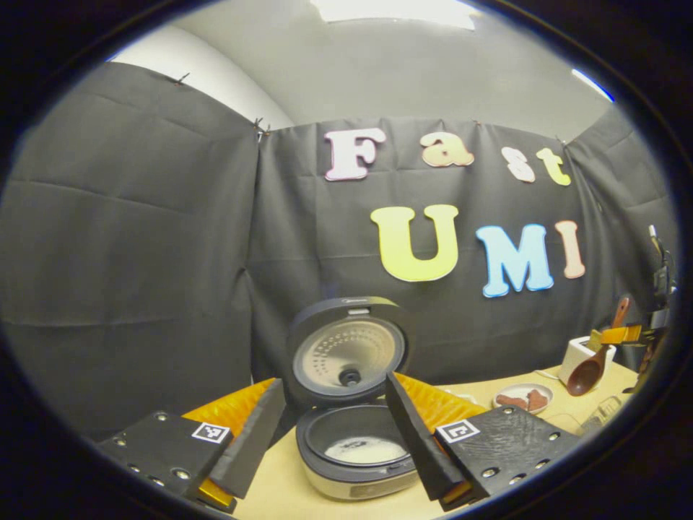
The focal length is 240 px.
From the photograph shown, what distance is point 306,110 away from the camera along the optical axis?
2.924m

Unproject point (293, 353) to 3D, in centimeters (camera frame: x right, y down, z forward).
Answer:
(-8.7, 17.8, 34.9)

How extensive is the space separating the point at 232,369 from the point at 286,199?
2.835 ft

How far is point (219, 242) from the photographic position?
0.809 metres

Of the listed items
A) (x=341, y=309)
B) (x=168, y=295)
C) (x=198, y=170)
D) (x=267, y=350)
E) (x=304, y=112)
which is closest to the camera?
(x=341, y=309)

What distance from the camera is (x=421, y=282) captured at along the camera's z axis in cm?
83.9

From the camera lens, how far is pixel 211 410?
0.086 meters

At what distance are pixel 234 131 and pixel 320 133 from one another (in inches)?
18.36

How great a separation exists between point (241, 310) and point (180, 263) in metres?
0.336

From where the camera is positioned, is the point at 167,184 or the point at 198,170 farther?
the point at 198,170

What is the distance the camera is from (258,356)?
0.870 metres

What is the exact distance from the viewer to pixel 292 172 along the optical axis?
1041 millimetres

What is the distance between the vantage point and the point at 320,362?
37.7 cm

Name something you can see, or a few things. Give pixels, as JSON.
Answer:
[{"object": "cooker", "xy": [356, 433]}]

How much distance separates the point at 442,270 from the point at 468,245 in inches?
6.68

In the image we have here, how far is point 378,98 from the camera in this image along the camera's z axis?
2.385 meters

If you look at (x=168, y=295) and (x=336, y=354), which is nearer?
(x=336, y=354)

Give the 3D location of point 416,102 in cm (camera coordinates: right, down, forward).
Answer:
(94.4, -234.8, 225.5)
